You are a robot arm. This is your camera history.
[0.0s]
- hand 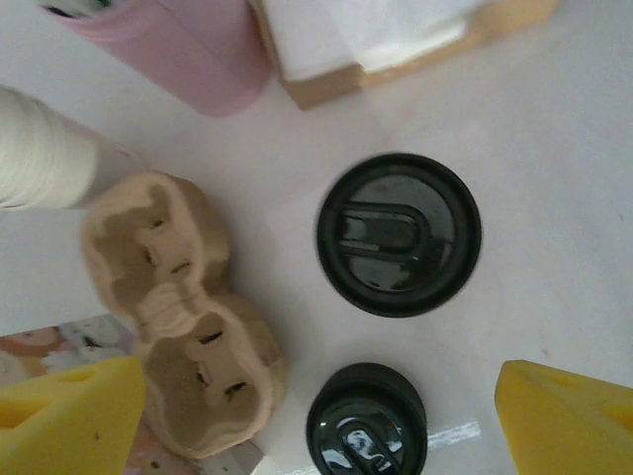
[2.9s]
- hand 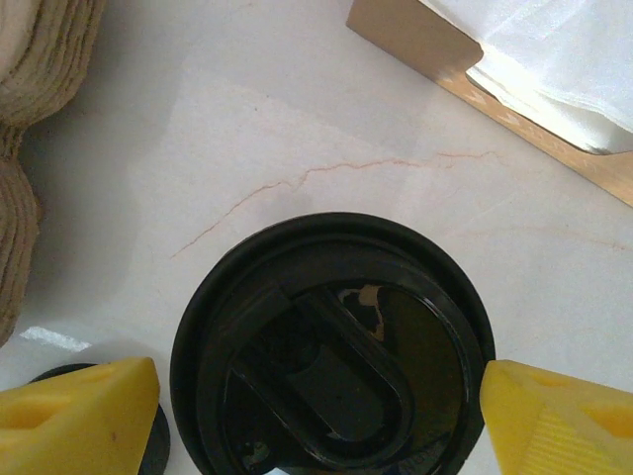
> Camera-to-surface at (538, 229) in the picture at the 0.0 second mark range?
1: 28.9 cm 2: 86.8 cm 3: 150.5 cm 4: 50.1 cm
1
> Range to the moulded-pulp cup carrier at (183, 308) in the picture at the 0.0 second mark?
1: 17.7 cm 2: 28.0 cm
2
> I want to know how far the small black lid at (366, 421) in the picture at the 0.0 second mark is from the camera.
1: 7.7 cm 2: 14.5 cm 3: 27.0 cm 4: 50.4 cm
3
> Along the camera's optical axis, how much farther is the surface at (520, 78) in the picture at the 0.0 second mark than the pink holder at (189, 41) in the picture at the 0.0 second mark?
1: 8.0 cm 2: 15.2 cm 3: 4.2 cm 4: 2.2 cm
3
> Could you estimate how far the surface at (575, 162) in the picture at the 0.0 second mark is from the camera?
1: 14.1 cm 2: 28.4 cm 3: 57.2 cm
2
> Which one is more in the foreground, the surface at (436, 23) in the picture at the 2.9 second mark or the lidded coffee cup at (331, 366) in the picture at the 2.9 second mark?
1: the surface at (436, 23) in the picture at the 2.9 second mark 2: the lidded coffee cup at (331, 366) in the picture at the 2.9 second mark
2
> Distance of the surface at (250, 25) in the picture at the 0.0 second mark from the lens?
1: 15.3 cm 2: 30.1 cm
2
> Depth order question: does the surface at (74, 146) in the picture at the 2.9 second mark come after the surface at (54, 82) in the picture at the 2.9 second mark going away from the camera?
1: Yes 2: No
1
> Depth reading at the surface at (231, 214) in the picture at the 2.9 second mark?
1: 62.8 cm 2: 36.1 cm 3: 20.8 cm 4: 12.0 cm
3
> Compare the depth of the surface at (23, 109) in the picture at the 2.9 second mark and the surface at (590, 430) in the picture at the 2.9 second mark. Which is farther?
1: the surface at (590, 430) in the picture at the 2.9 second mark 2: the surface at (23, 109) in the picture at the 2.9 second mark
2
